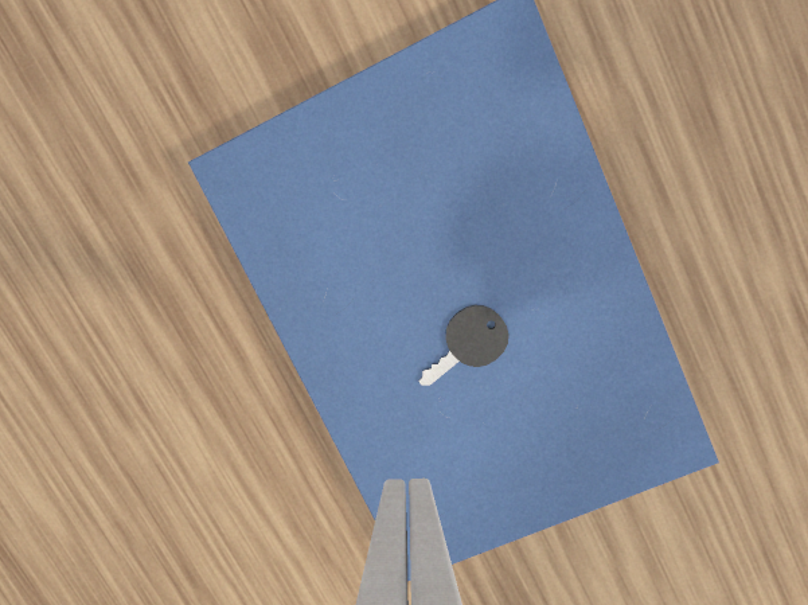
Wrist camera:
Determine whether the box at 436,235 is within 300 millimetres of the end-effector fingertips. -> Yes
Which direction, up or down in its own view, must the hand go to point right at pixel 788,205? -> up
How far in the gripper's pointing direction does the key at 471,340 lie beyond the fingertips (millimetres)? -> 122
how far should the hand go to the side and up or down to be in front of the key at 471,340
Answer in millimetres. Count right and up as positive. -> +29, +5
how do i move the hand so it points straight at pixel 442,334, left/right and up/down
Answer in millimetres. Positive means right and up. -> +17, +7
how far ahead of the gripper tips is pixel 442,334 along its axis
Answer in millimetres. -> 125
Please tell me the depth of pixel 788,205 as seen from the camera. Answer in millimetres. -> 234
